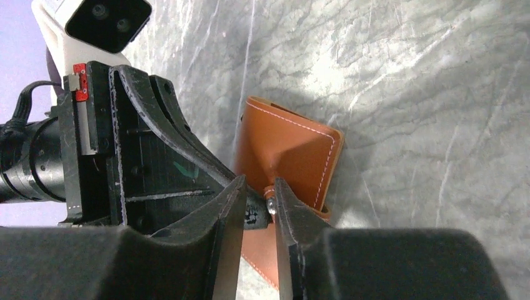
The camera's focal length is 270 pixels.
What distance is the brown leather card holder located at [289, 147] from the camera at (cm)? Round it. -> 15
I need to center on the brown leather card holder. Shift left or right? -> right
